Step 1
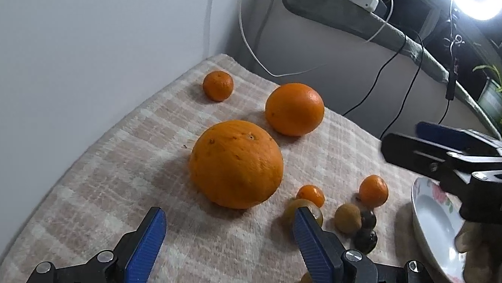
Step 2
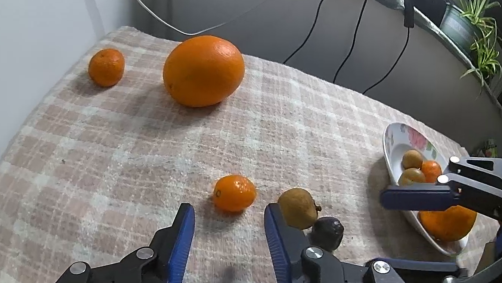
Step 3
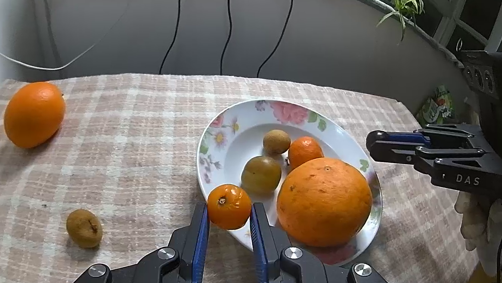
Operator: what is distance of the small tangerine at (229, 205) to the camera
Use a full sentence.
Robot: The small tangerine at (229, 205) appears at a camera distance of 109 mm.
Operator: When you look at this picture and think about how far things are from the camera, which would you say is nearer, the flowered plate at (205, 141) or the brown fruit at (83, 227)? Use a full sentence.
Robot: Of the brown fruit at (83, 227) and the flowered plate at (205, 141), the one nearer the lens is the brown fruit.
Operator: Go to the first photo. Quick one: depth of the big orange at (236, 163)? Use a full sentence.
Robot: Seen from the camera, the big orange at (236, 163) lies at a depth of 152 mm.
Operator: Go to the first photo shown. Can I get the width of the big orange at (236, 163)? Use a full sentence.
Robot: A grasp on the big orange at (236, 163) requires a jaw opening of about 68 mm.
